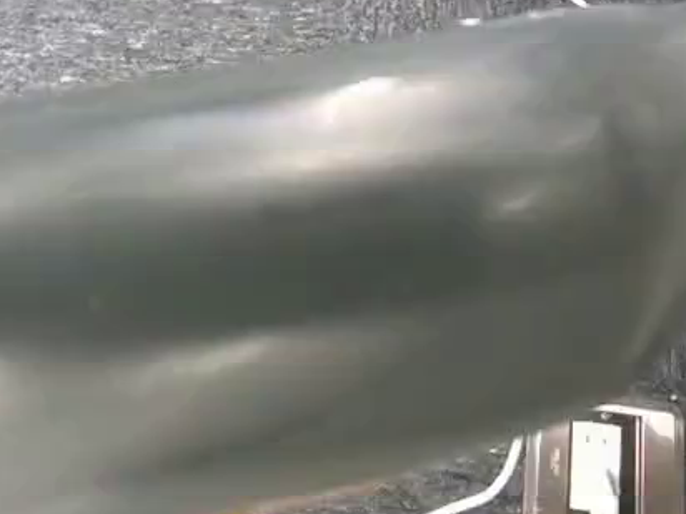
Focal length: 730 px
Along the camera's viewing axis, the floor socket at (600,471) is 57.2 cm out.
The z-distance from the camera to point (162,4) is 68.6 cm.
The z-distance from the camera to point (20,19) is 68.1 cm.
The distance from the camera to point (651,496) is 56.6 cm.
